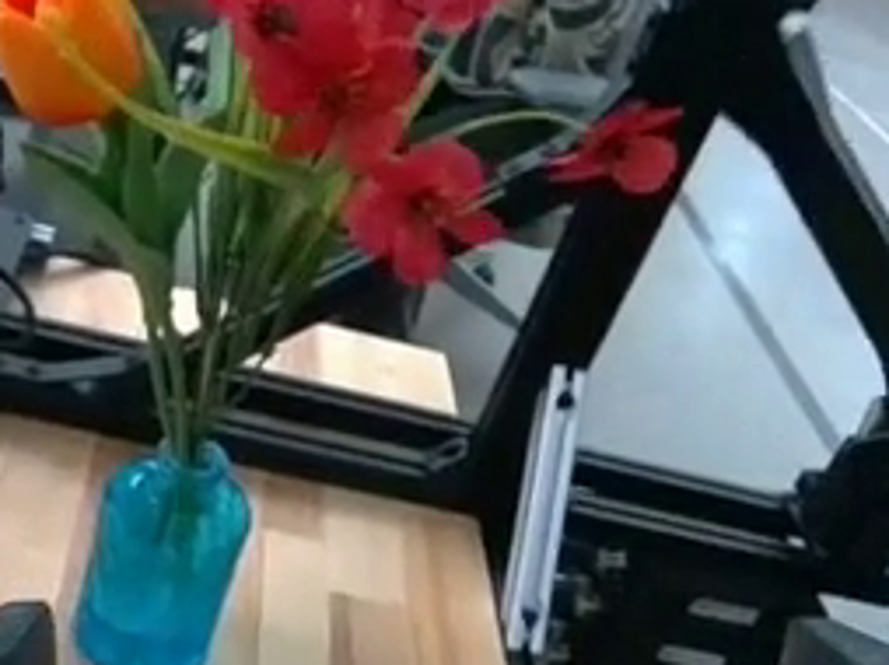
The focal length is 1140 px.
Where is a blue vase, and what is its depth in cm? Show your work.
Location: (162, 568)
Edge pixels: (94, 546), (231, 574)
Apparent size = sqrt((231 - 94)^2 + (574 - 546)^2) = 140 px
Actual size ≈ 5.9 cm
Depth = focal length * actual size / apparent size = 1140 * 5.9 / 140 = 48.0 cm
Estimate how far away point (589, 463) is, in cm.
71.5
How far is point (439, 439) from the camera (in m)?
0.70
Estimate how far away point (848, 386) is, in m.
3.17
